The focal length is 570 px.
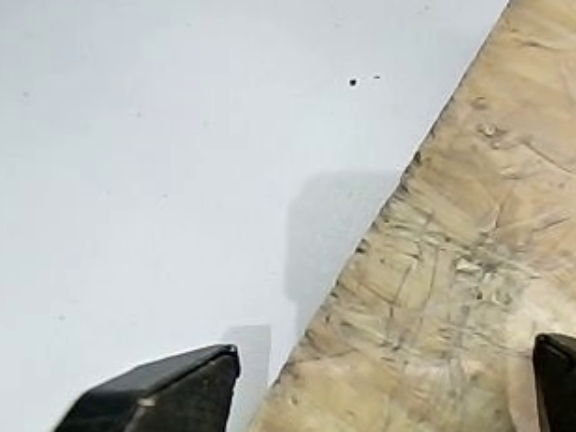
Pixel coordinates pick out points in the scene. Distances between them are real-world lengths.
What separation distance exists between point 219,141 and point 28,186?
4.3 centimetres

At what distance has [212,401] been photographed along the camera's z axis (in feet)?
0.268

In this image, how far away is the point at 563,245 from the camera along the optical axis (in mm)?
104

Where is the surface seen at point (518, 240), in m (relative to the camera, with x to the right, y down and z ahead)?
(0.044, 0.004, 0.105)

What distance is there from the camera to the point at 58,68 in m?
0.156

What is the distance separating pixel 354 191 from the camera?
0.420ft

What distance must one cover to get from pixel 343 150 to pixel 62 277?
67 mm

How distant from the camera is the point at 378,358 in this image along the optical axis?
0.096 meters

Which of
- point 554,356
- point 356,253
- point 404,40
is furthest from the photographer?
point 404,40

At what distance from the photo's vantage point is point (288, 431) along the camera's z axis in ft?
0.300

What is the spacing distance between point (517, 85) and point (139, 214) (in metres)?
0.086

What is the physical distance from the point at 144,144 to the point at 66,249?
30mm

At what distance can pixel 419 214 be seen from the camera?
0.362 ft

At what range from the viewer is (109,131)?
146 millimetres

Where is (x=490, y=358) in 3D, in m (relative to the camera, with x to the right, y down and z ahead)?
(0.036, 0.025, 0.094)

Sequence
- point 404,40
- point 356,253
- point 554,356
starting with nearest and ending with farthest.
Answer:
1. point 554,356
2. point 356,253
3. point 404,40

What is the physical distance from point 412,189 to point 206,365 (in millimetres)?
56

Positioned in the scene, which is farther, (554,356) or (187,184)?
(187,184)

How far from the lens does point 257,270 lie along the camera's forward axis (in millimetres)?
122

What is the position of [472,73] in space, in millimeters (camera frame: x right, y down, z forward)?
(40, -30, 125)

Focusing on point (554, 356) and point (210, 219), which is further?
point (210, 219)

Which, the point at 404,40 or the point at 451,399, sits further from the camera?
the point at 404,40

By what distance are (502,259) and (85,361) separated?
3.35 inches
